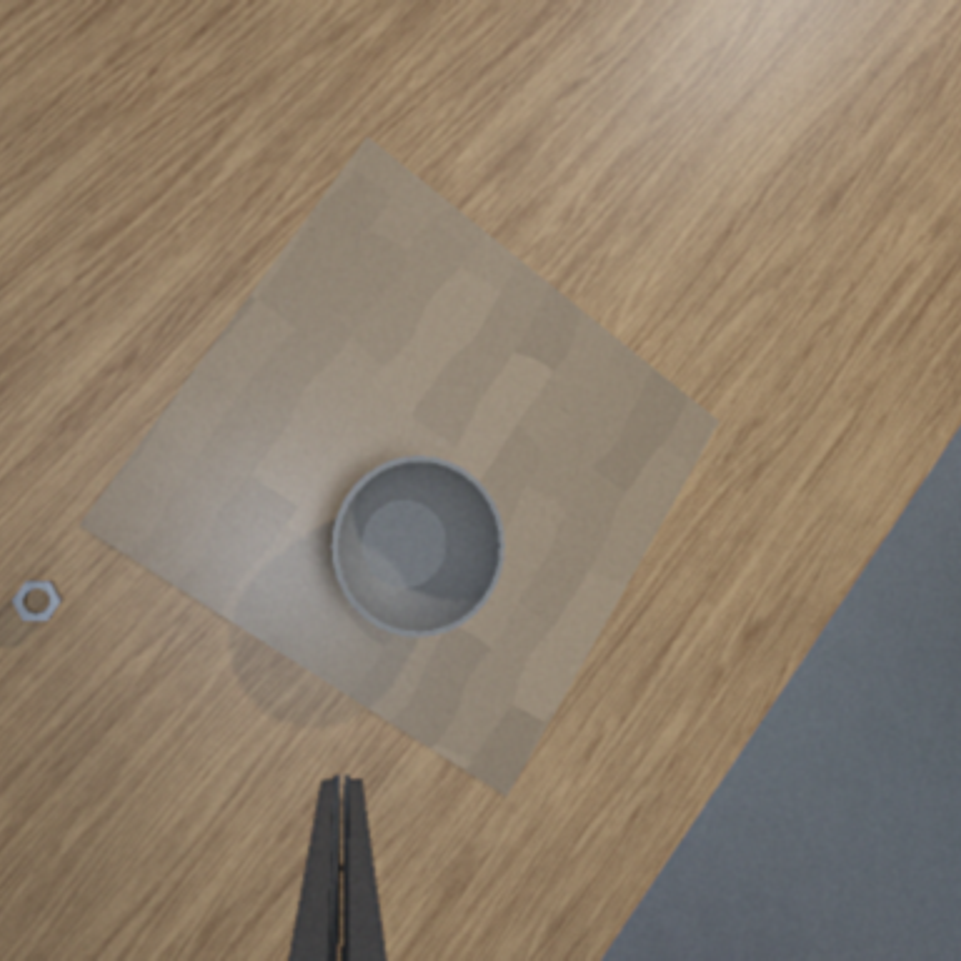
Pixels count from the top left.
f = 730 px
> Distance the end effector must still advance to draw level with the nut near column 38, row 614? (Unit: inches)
~8.5 in
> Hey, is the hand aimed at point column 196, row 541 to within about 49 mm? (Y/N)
N
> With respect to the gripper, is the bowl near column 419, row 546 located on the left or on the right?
right
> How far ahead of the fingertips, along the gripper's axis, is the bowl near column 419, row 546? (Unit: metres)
~0.272 m
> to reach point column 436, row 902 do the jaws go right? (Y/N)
Y
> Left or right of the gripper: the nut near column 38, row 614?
left
